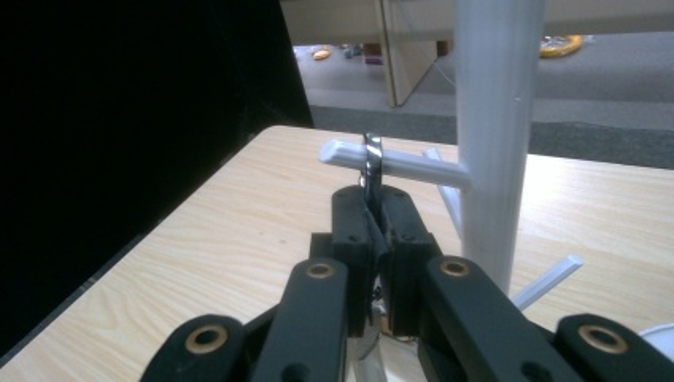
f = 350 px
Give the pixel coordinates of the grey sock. not in view
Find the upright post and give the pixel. (495, 120)
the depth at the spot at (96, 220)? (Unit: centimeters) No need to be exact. approx. 85cm
